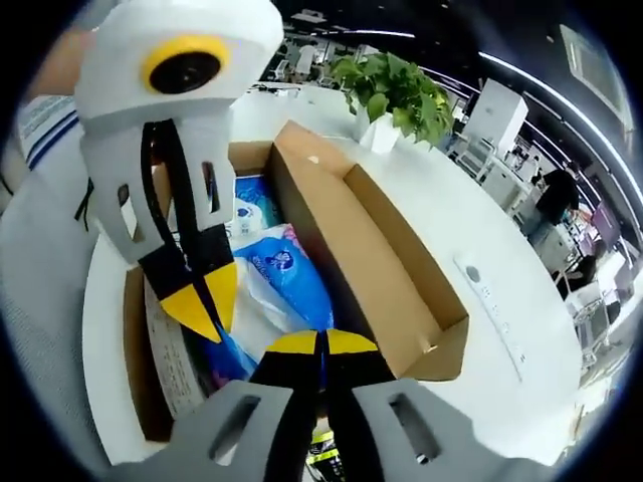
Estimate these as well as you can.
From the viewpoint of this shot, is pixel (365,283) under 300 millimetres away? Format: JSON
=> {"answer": true}
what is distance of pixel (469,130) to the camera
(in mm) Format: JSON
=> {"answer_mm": 3655}
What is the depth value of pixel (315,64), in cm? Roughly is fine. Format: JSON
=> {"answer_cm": 426}
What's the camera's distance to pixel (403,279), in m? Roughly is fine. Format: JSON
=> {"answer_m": 0.24}
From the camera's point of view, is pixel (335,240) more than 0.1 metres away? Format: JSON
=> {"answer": true}
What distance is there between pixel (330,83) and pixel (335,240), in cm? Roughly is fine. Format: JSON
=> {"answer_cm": 588}
